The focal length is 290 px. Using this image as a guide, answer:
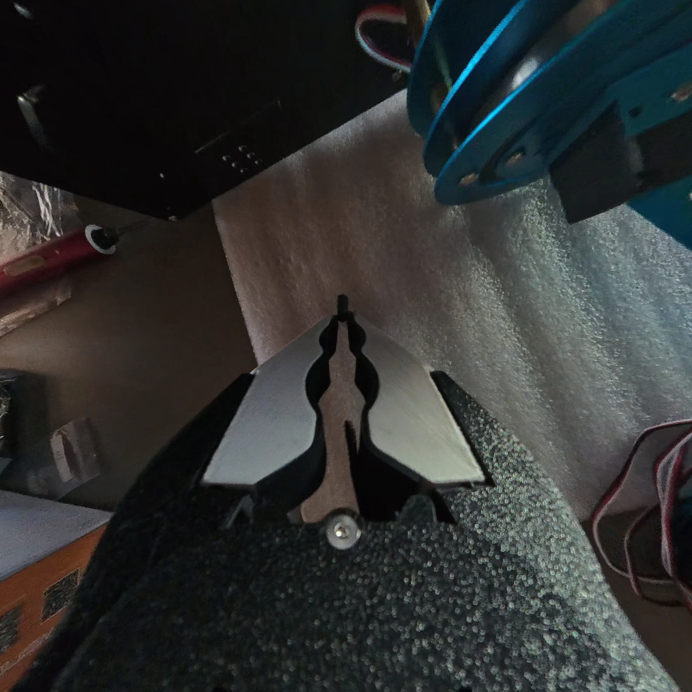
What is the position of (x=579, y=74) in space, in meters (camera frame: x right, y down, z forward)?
(0.047, -0.055, 0.059)

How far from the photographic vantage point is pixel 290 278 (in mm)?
166

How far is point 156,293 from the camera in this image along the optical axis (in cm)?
18.5

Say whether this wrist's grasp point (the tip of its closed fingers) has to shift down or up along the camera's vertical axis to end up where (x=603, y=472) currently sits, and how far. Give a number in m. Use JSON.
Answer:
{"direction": "down", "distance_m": 0.071}

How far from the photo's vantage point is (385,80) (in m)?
0.14

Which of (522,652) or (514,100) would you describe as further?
(514,100)

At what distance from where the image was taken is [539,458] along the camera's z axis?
133 mm

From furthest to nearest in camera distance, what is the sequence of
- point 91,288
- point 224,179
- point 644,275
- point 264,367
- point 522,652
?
point 91,288
point 224,179
point 644,275
point 264,367
point 522,652

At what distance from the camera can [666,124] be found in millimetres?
66

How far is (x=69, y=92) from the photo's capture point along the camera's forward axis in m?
0.09

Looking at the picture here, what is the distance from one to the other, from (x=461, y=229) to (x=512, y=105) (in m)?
0.09

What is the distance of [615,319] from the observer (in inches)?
5.13

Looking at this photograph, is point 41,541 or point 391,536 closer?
point 391,536

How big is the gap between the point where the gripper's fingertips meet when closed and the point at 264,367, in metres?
0.07

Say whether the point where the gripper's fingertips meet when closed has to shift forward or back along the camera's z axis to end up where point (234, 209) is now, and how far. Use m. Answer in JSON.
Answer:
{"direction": "forward", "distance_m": 0.023}

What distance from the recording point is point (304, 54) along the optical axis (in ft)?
0.36

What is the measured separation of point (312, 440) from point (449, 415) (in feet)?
0.12

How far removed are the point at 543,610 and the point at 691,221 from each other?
13.7 cm

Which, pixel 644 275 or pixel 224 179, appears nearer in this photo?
pixel 644 275

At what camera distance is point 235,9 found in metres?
0.09

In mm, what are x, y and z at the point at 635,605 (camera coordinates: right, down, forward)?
(123, 110, 124)

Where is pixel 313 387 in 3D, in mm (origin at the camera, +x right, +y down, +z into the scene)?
(-11, 14, 96)

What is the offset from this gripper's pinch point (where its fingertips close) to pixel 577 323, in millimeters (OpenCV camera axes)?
(107, 5, -19)

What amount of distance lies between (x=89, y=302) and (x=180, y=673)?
0.757ft

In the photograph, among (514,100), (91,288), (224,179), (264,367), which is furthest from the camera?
(91,288)

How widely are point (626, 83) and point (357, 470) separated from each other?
0.16 metres

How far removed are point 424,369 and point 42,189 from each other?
29.4 cm
